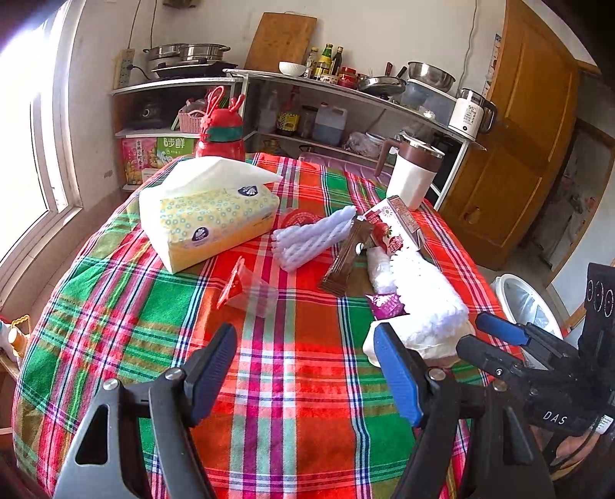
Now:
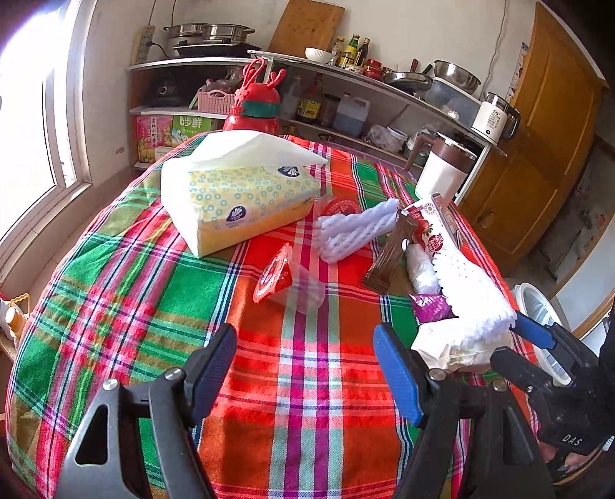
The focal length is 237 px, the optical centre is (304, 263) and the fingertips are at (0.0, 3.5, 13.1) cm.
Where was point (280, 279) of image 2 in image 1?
[232, 288]
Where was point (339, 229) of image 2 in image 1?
[294, 240]
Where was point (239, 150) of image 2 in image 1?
[202, 177]
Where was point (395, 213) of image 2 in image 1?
[351, 220]
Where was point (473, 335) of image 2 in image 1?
[421, 330]
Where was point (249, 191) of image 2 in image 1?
[210, 213]
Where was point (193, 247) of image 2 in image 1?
[167, 264]
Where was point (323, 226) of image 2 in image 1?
[278, 238]
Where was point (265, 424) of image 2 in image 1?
[225, 412]
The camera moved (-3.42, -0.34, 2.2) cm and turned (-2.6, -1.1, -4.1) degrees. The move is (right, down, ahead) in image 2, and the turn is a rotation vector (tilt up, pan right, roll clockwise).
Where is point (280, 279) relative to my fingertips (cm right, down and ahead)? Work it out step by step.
In image 1: (232, 288)
Lens distortion: small
Without the rotation = (232, 288) rotated by (2.6, 1.1, 4.1) degrees = (236, 272)
Disparity in x = 236 - 280 = -44 px
Pixels from centre = 236 - 304 = -68 px
Depth = (focal length * move right - pixels from centre * move ahead) / disparity = (237 * (-3.42) - (-68) * 2.2) / (-44) = (-810.54 - (-149.6)) / (-44) = -660.94 / (-44) = 15.0 cm
Right of the camera = (x - centre x) * depth / focal length = (280 - 304) * 15.0 / 237 = -1.5 cm
Down from the camera = (y - centre y) * depth / focal length = (279 - 263) * 15.0 / 237 = 1.0 cm
Offset = (right, down, depth) - fingertips = (-1.5, 1.0, 15.0) - (0.0, 3.5, 13.1) = (-1.5, -2.5, 1.9) cm
Is that point where the fingertips would close? no
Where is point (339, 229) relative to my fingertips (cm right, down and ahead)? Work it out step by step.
In image 1: (294, 240)
Lens distortion: small
Without the rotation = (294, 240) rotated by (2.6, 1.1, 4.1) degrees = (301, 229)
Disparity in x = 301 - 339 = -38 px
Pixels from centre = 301 - 304 = -3 px
Depth = (focal length * move right - pixels from centre * move ahead) / disparity = (237 * (-3.42) - (-3) * 2.2) / (-38) = (-810.54 - (-6.6)) / (-38) = -803.94 / (-38) = 21.2 cm
Right of the camera ≈ 3.3 cm
Down from the camera ≈ -3.1 cm
Offset = (right, down, depth) - fingertips = (3.3, -3.1, 21.2) - (0.0, 3.5, 13.1) = (3.3, -6.6, 8.1) cm
Is that point where the fingertips would close? no
